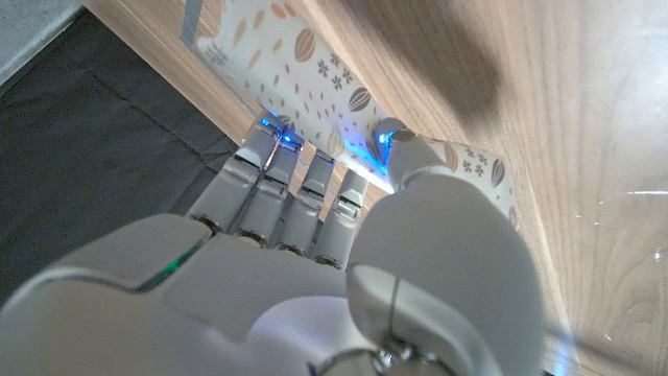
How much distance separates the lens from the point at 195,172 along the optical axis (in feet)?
2.253

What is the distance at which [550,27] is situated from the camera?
5.23 inches

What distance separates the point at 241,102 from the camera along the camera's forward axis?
45.9 cm

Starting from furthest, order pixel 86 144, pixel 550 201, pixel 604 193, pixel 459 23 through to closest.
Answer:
pixel 86 144 > pixel 550 201 > pixel 604 193 > pixel 459 23

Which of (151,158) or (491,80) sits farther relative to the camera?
(151,158)

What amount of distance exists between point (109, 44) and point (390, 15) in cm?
71.5

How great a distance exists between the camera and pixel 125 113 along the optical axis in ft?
1.940

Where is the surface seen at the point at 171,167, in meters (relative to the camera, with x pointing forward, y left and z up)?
(0.657, 0.448, 0.068)

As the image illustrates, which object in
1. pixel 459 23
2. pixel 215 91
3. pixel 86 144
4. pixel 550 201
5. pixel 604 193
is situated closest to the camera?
pixel 459 23

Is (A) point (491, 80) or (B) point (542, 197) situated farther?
(B) point (542, 197)

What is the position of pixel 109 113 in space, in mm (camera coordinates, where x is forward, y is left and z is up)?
(579, 552, 185)

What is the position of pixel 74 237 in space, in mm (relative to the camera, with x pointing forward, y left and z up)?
(590, 650, -104)

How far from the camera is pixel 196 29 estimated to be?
1.103ft

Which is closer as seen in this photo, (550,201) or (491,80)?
(491,80)

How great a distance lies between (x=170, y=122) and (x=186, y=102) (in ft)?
0.216

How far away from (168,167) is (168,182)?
39 millimetres

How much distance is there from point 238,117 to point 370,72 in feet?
1.294

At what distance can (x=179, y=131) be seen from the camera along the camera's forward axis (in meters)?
0.649

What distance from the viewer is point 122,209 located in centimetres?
62.4

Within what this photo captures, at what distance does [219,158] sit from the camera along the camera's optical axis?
70.7 centimetres

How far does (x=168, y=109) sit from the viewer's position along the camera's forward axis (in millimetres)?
628

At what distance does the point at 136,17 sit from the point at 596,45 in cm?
60.5

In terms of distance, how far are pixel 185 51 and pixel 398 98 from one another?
396mm
